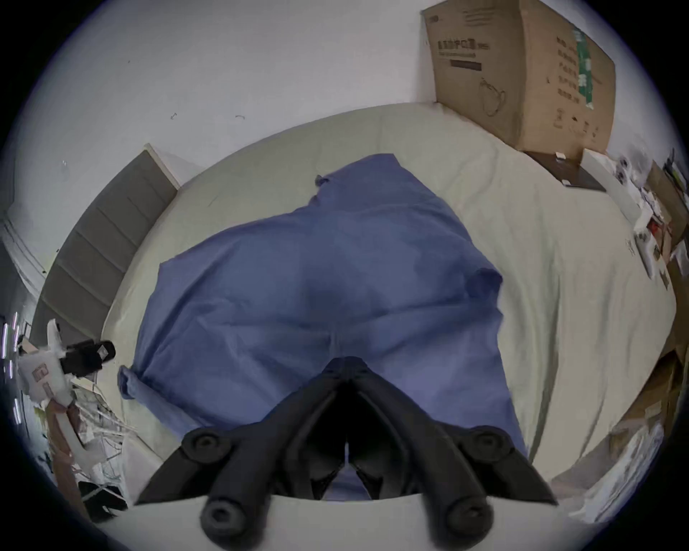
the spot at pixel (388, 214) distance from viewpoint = 26.0 centimeters
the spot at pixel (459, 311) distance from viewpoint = 17.8 centimeters
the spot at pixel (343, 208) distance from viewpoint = 29.2 centimeters
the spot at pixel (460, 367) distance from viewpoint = 15.3 centimeters
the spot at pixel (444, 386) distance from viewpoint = 14.8 centimeters
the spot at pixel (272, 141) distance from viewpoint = 70.5 centimeters
